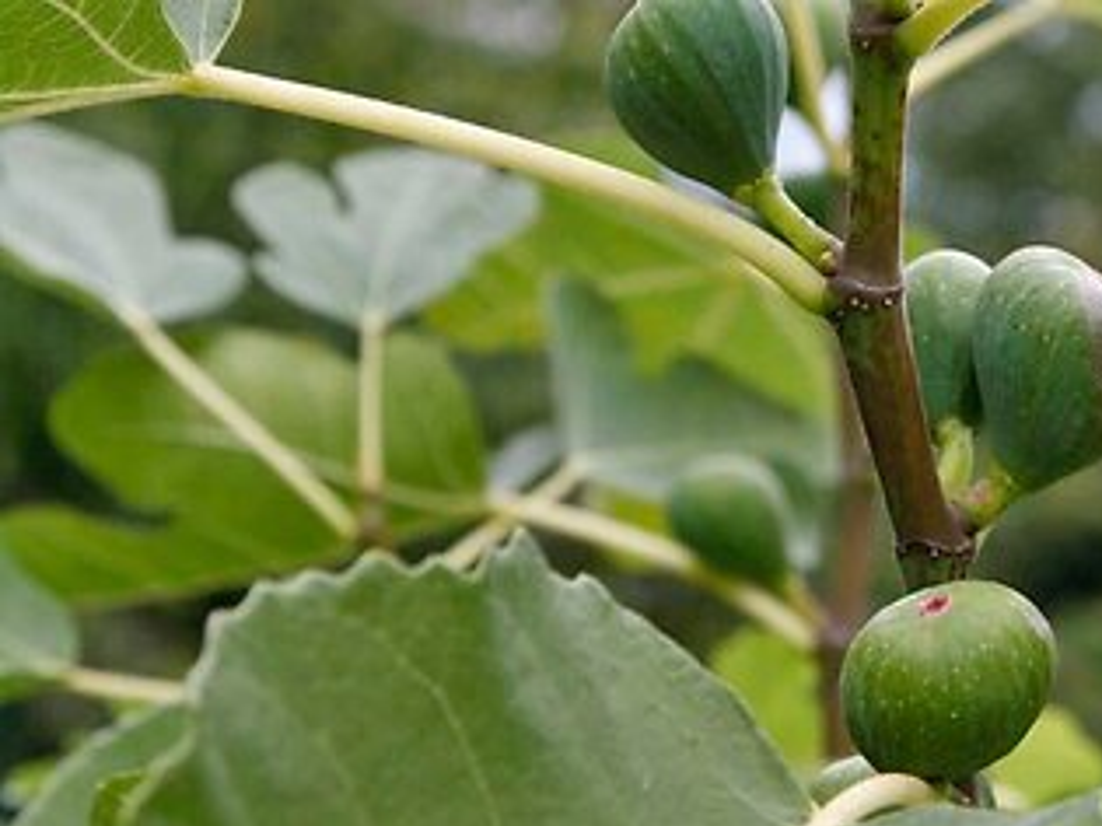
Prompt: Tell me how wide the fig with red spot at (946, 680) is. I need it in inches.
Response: Around 1.6 in, I'd say.

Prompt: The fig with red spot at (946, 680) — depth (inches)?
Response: I'd say 26.8 in.

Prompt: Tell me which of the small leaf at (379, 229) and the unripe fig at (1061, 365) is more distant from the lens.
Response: That's the small leaf.

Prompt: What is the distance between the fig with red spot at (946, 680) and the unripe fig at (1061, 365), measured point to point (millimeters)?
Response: 67 mm

